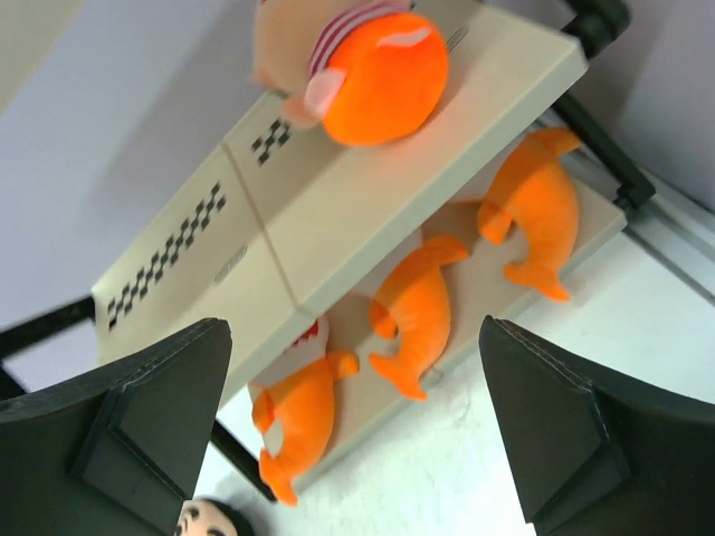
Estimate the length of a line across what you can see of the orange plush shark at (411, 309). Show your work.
Real size: about 15.0 cm
Endpoints: (394, 385), (428, 239)
Size in pixels = sqrt((428 - 394)^2 + (385 - 239)^2) = 150 px
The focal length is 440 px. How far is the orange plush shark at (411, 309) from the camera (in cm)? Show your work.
Distance = focal length * real size / size in pixels = 440 * 15.0 / 150 = 44.0 cm
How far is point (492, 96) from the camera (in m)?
0.262
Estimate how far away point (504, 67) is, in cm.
26.5
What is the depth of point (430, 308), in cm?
42.0
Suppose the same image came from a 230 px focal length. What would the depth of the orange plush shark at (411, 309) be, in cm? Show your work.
Distance = focal length * real size / size in pixels = 230 * 15.0 / 150 = 23.0 cm
